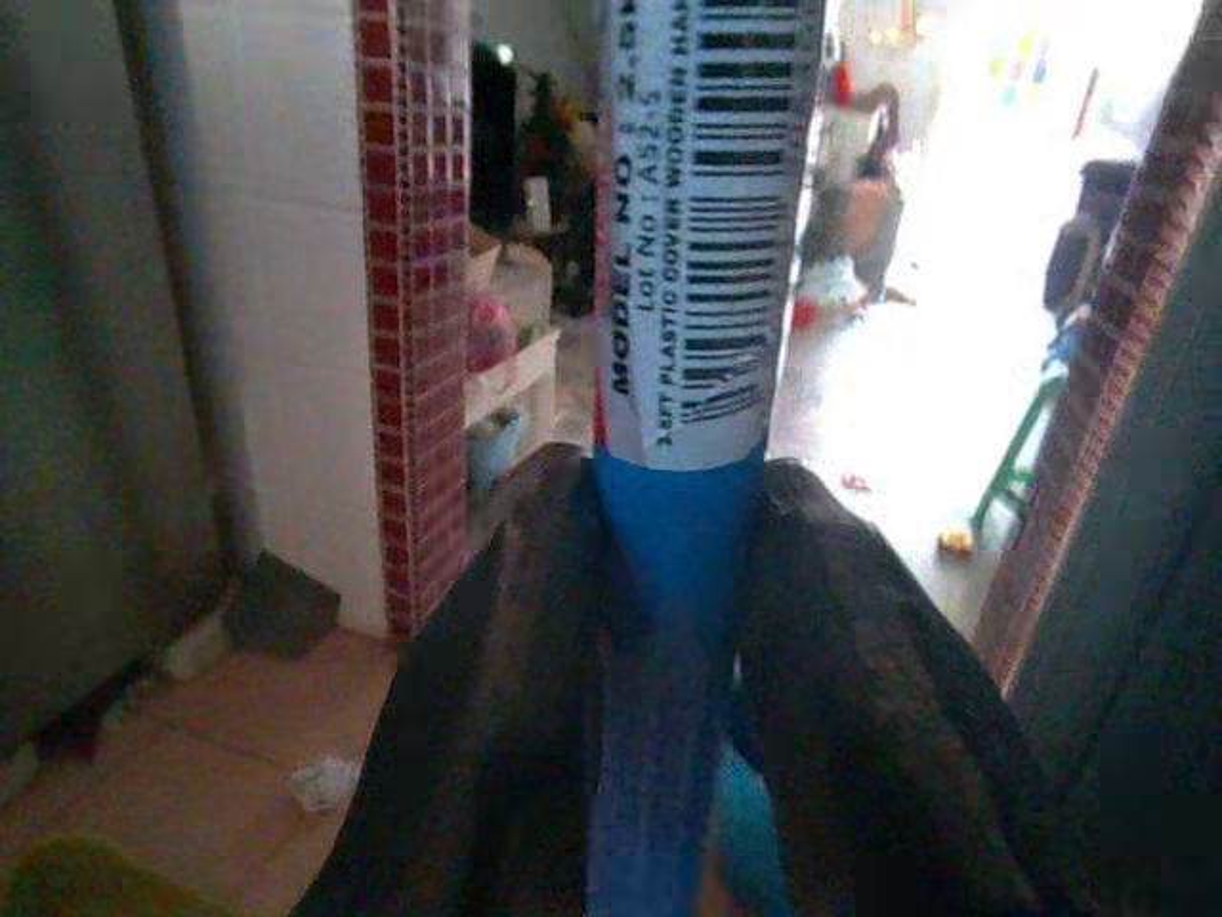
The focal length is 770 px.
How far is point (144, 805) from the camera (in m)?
0.97
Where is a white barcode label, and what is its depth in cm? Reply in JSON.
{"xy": [707, 77], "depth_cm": 6.3}
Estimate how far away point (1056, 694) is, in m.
0.95
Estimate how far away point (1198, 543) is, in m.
0.82
